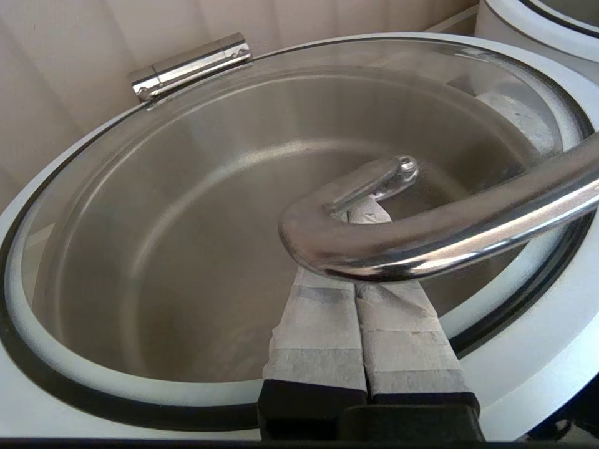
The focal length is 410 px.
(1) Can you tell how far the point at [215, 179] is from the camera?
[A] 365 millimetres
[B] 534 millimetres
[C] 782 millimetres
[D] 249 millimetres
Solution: [A]
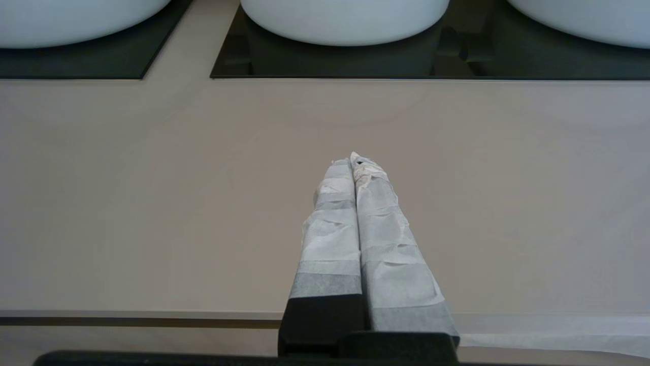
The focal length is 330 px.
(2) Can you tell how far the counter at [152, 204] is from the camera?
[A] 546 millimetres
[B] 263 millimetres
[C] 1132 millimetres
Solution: [B]
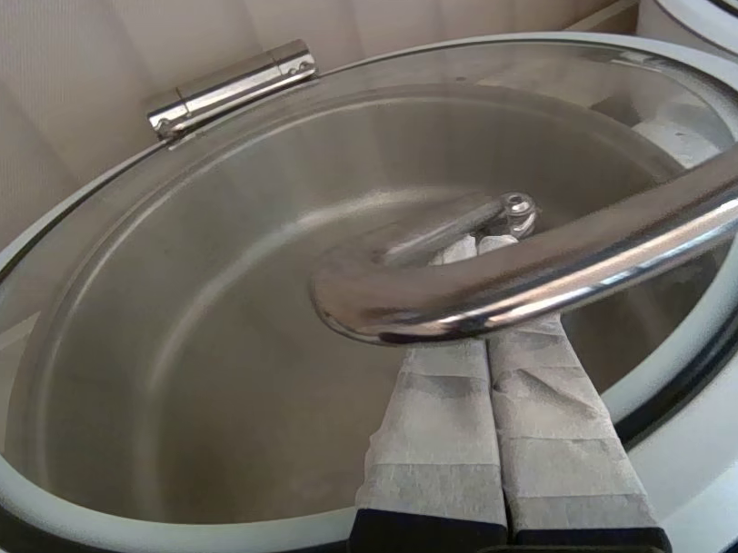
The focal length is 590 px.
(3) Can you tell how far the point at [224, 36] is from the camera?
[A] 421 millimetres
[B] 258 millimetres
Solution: [A]
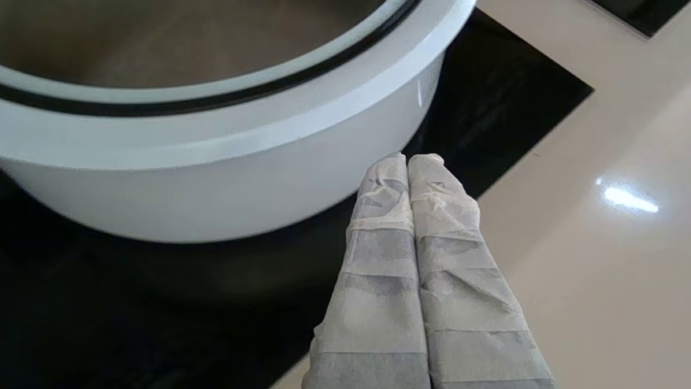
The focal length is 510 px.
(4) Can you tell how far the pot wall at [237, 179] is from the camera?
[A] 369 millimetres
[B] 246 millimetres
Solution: [B]
